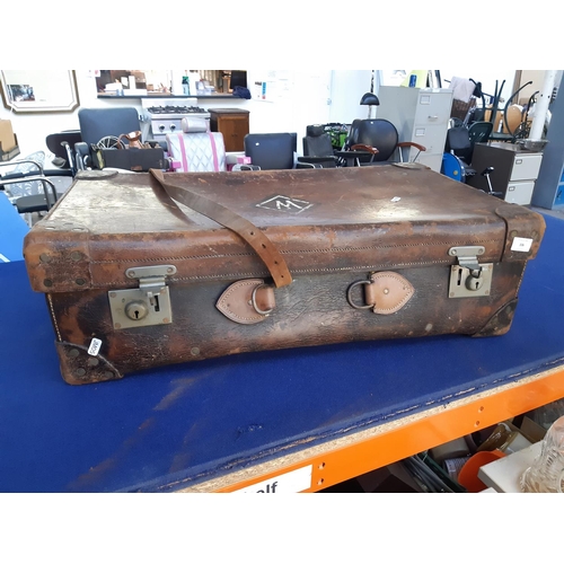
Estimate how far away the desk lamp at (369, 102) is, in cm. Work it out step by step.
Edges: (369, 92), (368, 118)
Real size ≈ 24.6 cm
Apparent size = √((369 - 368)² + (118 - 92)²) = 26 px
Focal length ≈ 450 px
Depth = focal length × real size / apparent size = 450 × 24.6 / 26 = 425.8 cm
